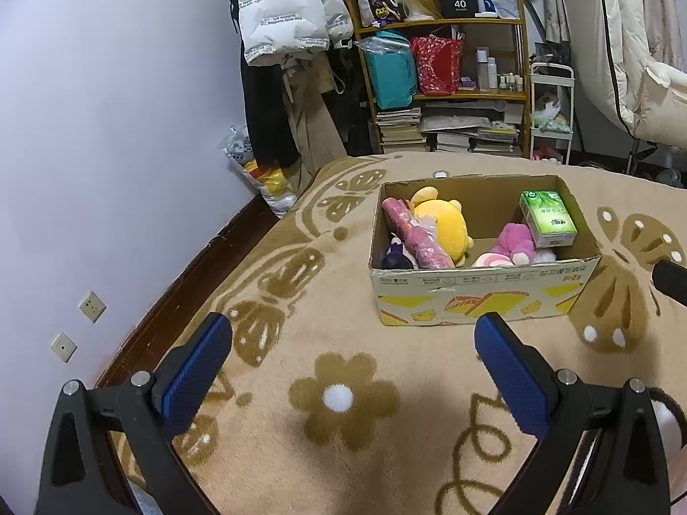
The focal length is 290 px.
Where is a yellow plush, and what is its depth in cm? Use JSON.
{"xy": [453, 239], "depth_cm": 33.9}
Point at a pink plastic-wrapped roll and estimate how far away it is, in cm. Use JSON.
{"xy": [432, 258], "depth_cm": 29.3}
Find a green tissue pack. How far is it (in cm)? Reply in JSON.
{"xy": [548, 220], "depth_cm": 27.7}
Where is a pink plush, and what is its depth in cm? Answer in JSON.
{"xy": [514, 241], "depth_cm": 30.5}
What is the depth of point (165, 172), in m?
0.949
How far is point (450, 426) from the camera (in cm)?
22.8
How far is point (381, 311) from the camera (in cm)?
31.4
